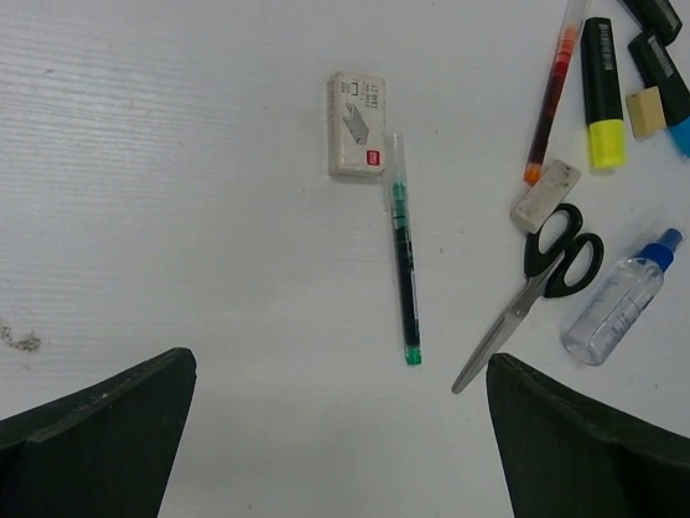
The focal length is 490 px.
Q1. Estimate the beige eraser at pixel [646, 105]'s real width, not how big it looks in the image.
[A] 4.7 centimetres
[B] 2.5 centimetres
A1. B

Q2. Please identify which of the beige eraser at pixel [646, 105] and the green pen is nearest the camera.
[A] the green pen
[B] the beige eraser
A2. A

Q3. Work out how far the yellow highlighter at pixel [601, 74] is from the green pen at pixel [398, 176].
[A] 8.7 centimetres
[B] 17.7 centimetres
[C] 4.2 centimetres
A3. B

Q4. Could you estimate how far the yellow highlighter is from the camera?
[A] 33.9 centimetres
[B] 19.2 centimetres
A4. A

